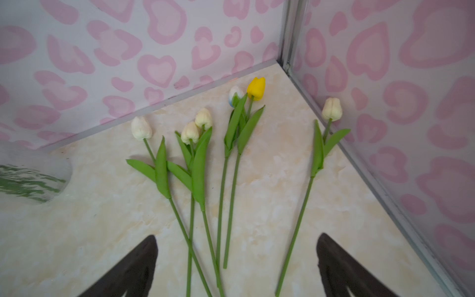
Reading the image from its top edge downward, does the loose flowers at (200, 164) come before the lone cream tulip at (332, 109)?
no
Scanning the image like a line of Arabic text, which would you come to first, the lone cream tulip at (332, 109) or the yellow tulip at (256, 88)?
the lone cream tulip
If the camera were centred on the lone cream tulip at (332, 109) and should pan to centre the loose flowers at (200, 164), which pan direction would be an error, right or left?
right
